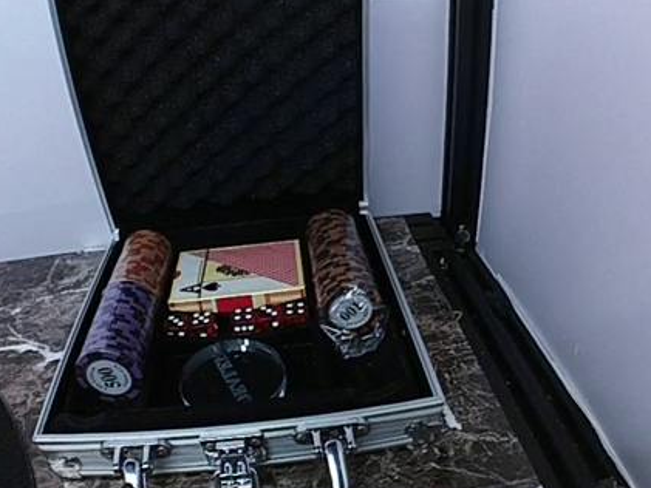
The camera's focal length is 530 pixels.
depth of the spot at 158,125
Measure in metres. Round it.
approx. 0.36m

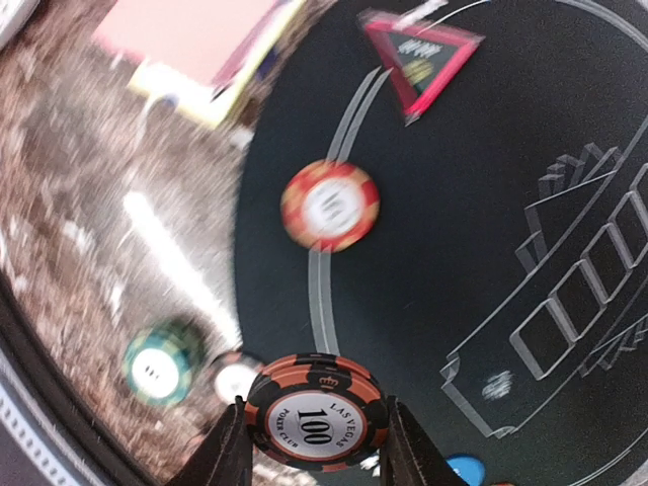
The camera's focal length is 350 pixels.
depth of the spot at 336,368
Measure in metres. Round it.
approx. 0.08m

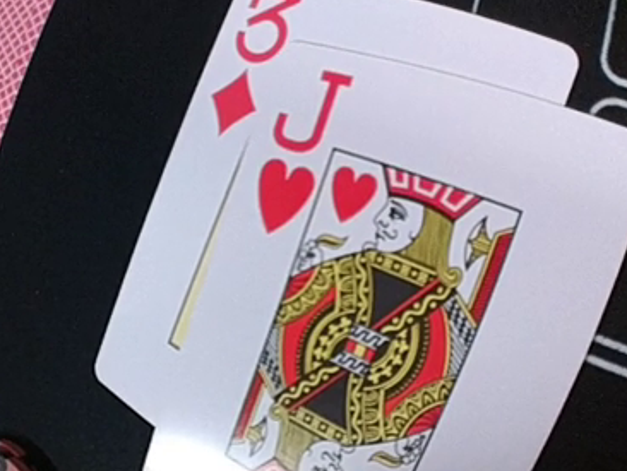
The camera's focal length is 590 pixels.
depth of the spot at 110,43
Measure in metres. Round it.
approx. 0.12m

